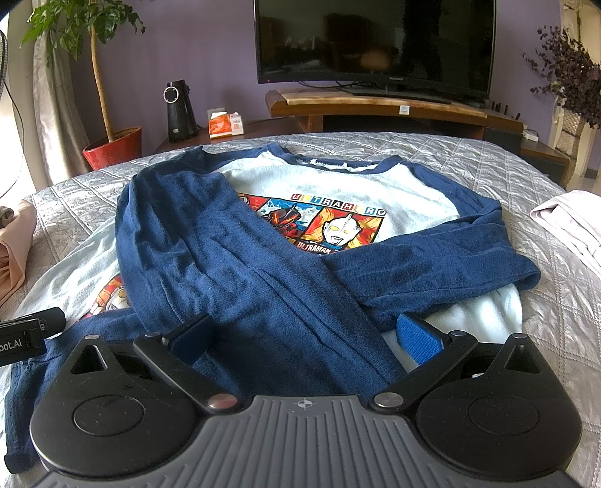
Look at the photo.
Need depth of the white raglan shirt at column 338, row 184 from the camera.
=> 244 mm.
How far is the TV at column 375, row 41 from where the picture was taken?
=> 777 mm.
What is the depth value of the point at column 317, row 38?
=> 747 mm.
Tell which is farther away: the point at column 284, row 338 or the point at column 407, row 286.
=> The point at column 407, row 286.
